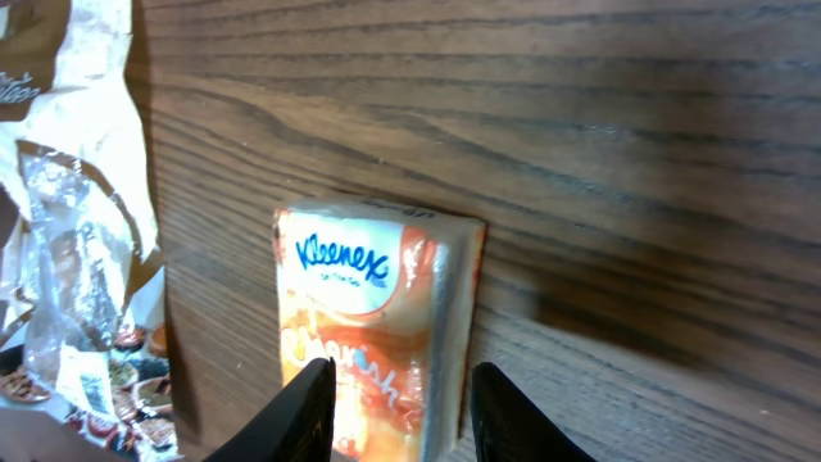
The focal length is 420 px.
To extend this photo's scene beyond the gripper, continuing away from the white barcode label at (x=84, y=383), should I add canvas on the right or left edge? Right.
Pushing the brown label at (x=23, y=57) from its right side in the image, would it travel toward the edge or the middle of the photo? The edge.
